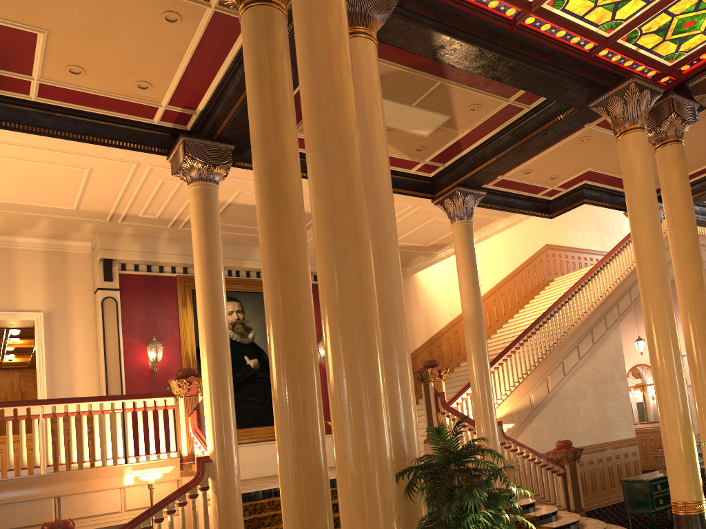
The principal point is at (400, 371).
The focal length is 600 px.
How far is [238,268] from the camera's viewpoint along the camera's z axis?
12.6 metres

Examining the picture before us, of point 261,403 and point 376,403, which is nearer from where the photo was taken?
point 376,403

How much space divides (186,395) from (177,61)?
4.04 metres

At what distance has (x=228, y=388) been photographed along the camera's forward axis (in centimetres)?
713

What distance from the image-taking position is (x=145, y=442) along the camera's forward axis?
11.1 meters

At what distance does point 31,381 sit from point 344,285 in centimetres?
1461

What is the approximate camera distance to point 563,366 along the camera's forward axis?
1276cm

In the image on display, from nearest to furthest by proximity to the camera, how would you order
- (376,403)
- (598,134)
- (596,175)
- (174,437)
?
(376,403)
(174,437)
(598,134)
(596,175)

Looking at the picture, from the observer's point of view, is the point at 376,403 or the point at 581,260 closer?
the point at 376,403

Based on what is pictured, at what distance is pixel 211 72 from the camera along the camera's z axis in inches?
257

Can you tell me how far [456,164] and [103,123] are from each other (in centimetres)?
498

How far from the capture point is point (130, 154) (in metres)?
8.25

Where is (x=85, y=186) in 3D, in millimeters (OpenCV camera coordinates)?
(-4775, -2782, 9010)

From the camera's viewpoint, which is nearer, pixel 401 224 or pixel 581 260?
pixel 401 224

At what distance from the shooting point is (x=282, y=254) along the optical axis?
4.23 metres

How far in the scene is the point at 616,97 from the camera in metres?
7.22

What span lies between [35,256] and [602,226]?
17114mm

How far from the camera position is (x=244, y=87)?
6501 mm

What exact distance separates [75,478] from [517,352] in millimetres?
8009

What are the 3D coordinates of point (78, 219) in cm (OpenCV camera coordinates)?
(-545, -256, 1009)

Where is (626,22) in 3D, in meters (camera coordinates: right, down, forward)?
(2.40, -3.78, 6.49)

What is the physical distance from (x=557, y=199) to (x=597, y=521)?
603cm

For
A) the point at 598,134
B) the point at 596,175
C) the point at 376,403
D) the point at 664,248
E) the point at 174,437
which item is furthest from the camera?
the point at 596,175
